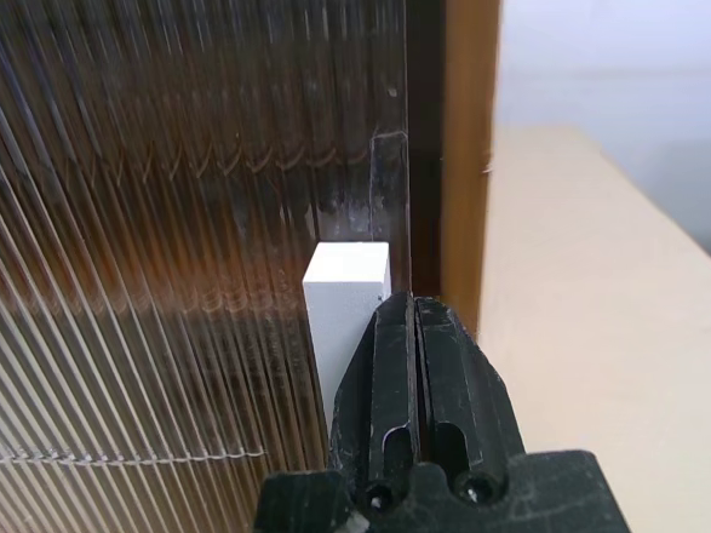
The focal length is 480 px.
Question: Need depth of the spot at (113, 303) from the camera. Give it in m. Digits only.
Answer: 0.138

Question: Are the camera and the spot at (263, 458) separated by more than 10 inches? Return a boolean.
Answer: false

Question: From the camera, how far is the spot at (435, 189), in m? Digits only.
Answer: 0.119

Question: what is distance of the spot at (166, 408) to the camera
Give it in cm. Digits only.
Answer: 15.3

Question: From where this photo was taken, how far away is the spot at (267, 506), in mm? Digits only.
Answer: 60

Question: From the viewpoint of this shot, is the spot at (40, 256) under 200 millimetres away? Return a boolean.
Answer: true

